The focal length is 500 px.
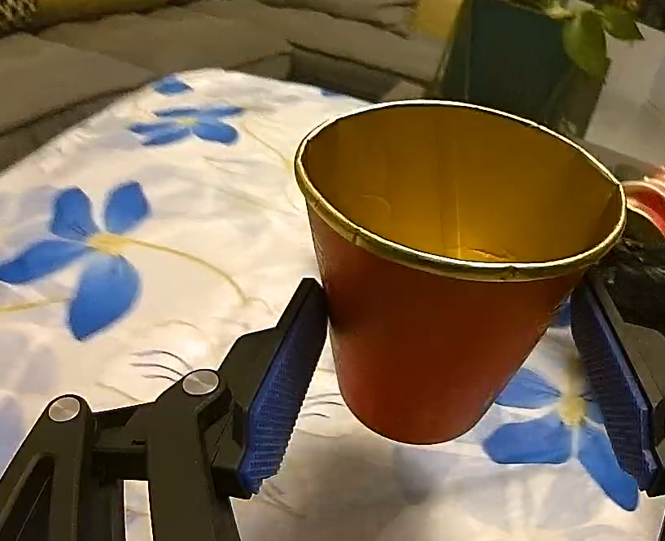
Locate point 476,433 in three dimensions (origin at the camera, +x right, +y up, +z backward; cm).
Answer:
(5.6, -7.0, -19.5)

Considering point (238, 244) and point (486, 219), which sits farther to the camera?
point (238, 244)

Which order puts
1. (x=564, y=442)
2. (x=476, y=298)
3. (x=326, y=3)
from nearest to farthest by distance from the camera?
(x=476, y=298)
(x=564, y=442)
(x=326, y=3)

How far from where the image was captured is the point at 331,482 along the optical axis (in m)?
0.168

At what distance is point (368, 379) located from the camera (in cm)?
12.6

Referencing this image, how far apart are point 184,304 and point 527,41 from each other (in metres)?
0.473

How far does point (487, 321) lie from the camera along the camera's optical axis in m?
0.094

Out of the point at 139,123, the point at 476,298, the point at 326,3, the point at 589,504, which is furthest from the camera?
the point at 326,3

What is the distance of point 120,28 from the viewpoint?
1.158 meters

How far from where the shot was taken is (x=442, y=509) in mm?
165

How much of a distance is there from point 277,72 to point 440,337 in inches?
56.61

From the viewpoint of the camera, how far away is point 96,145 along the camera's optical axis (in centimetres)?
32.2

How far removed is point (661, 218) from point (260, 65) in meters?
1.236

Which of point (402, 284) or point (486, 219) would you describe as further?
point (486, 219)

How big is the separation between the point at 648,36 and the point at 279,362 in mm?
5010

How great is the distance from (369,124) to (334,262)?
44mm

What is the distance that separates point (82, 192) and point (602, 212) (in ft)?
0.856

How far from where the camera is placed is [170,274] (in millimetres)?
225

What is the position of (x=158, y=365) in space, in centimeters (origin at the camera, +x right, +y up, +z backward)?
(-6.9, -3.9, -18.6)

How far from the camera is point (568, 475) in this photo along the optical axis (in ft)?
0.584

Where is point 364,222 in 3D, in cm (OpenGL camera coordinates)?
(0.9, 1.3, -13.3)

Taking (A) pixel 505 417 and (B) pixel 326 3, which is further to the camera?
(B) pixel 326 3

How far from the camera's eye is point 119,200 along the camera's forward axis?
0.857 ft
